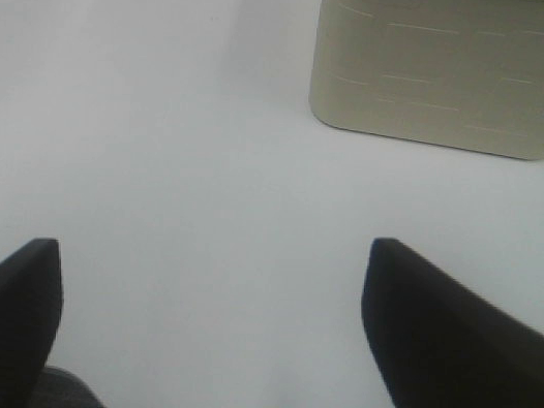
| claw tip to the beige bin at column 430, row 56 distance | 12.3 inches |
